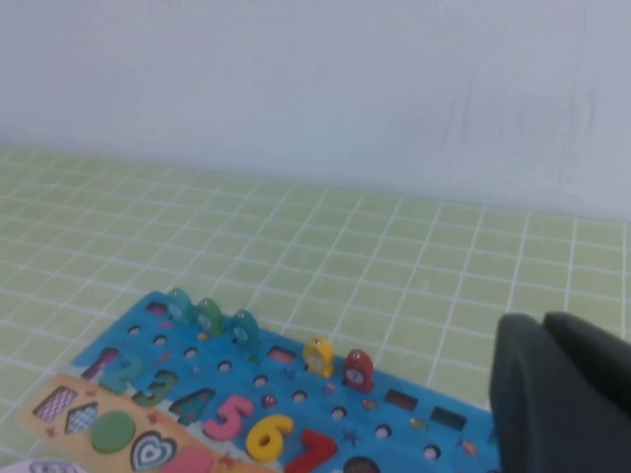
which is deeper the surface at (480, 21) or the surface at (151, 114)
the surface at (151, 114)
which is deeper the surface at (320, 446) or the surface at (27, 30)
the surface at (27, 30)
which is deeper the surface at (242, 448) or the surface at (315, 307)
the surface at (315, 307)
Estimate the distance from the camera to the surface at (214, 190). No need to be exact.
79 centimeters
